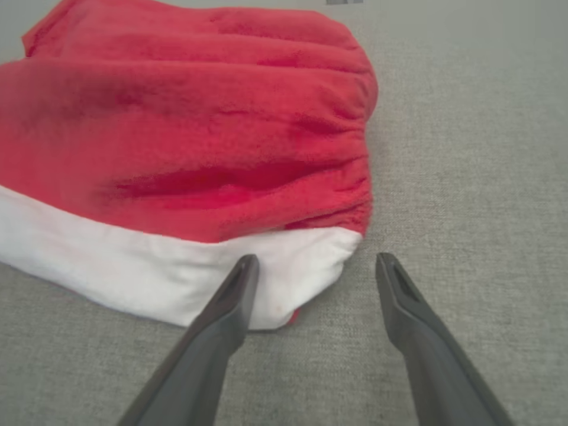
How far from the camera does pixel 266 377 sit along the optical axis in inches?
3.55

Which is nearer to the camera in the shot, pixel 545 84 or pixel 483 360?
pixel 483 360

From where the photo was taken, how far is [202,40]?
10.9 centimetres

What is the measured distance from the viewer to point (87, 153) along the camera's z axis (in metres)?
0.112

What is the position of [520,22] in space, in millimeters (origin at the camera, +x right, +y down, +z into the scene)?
(168, -136, 187)

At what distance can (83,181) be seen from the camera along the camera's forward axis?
114 millimetres

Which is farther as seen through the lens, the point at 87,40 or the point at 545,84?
the point at 545,84

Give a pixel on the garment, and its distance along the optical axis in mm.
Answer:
(171,136), 101 mm

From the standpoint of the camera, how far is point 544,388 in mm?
71

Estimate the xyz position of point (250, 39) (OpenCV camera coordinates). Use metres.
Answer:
(-0.012, -0.064, 0.109)

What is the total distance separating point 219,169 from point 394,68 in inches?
5.57

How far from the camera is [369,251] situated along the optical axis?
4.13 inches

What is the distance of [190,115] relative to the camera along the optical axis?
0.099 metres

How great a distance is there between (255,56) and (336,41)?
36 millimetres

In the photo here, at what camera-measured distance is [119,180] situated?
107 mm

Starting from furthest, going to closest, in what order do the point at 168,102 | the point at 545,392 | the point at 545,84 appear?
1. the point at 545,84
2. the point at 168,102
3. the point at 545,392

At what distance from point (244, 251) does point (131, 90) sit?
0.065m

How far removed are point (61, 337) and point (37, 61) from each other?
0.102 meters
